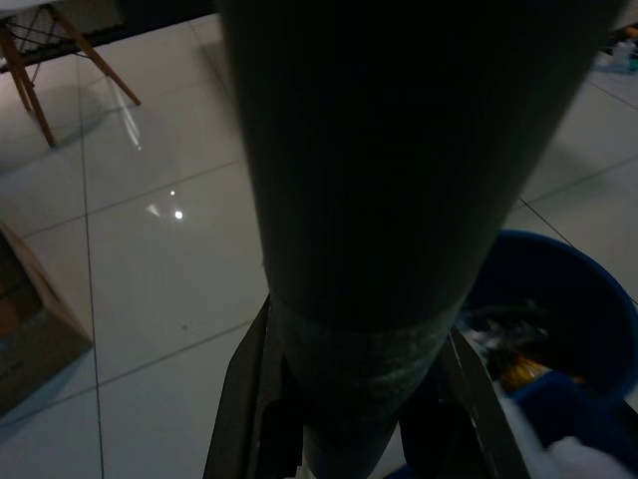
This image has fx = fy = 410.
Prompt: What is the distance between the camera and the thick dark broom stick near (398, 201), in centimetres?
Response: 4.6

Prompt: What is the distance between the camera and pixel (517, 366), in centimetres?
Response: 62.0

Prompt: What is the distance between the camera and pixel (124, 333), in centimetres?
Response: 89.8

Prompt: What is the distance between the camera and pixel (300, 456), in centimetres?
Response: 6.8

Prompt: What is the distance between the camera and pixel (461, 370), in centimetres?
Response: 7.0

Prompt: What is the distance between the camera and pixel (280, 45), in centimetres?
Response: 4.3

